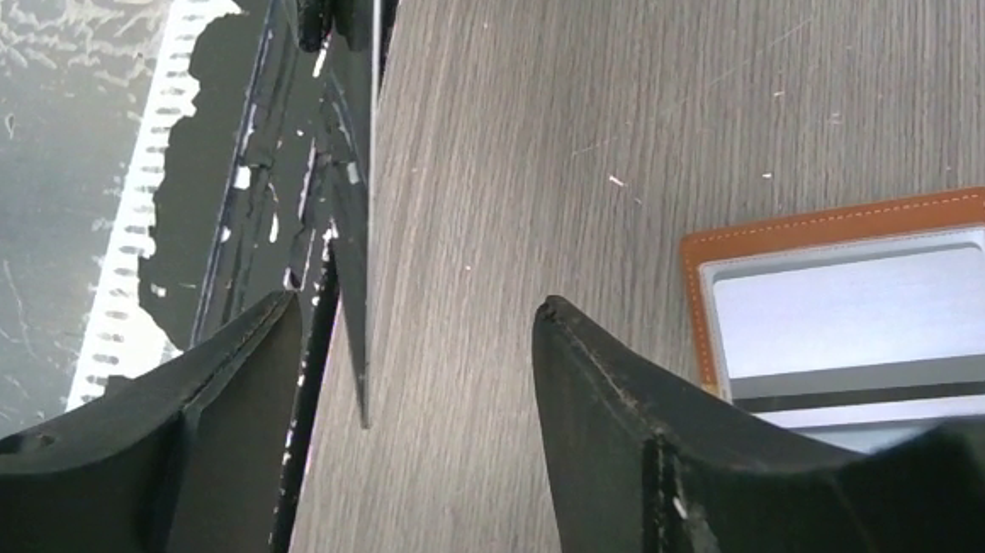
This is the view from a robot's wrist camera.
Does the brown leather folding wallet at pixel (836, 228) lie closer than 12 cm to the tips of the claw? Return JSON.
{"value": false}
